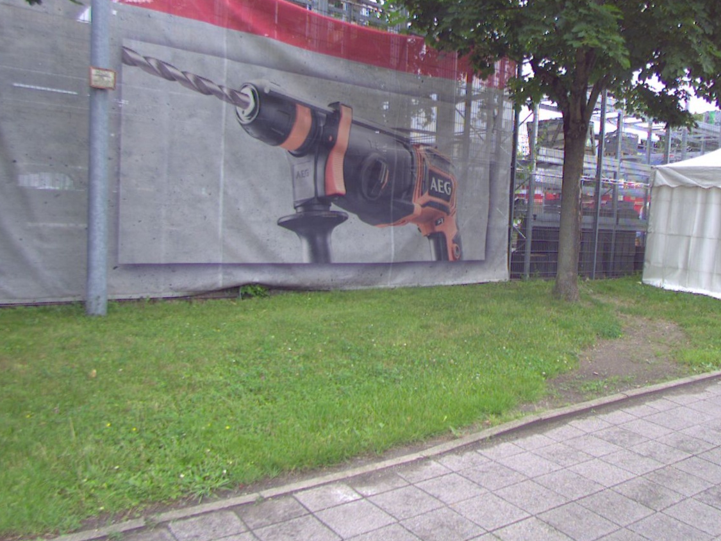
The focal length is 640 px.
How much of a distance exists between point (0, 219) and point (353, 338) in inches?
157

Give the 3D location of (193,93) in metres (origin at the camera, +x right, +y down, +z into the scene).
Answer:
(-2.04, -2.12, 8.07)

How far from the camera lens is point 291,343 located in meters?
5.98

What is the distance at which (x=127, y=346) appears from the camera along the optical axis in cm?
558

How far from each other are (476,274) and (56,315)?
256 inches

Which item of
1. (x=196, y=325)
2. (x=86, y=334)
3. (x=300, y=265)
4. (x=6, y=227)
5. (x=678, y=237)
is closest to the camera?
(x=86, y=334)

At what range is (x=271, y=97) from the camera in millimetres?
8630

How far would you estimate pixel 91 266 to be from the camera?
706 cm

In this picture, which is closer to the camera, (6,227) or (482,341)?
(482,341)

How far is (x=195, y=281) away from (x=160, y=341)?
7.91 ft

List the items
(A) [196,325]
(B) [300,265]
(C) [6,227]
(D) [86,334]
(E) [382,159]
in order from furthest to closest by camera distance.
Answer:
(E) [382,159], (B) [300,265], (C) [6,227], (A) [196,325], (D) [86,334]

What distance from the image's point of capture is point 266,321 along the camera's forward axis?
688cm

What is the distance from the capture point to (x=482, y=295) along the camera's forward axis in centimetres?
902

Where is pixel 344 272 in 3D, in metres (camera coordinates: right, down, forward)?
(-0.21, 0.02, 9.37)

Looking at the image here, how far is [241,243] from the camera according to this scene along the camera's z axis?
8.53 m

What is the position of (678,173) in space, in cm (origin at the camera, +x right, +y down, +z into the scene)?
(602, -176, 1147)

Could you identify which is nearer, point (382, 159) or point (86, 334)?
point (86, 334)

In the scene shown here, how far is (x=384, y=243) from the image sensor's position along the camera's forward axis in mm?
9746

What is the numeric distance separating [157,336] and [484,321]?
3.42 metres

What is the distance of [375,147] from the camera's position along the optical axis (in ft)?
31.2

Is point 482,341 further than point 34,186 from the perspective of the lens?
No

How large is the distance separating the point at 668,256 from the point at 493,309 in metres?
5.72

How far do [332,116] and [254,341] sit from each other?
4.21 meters
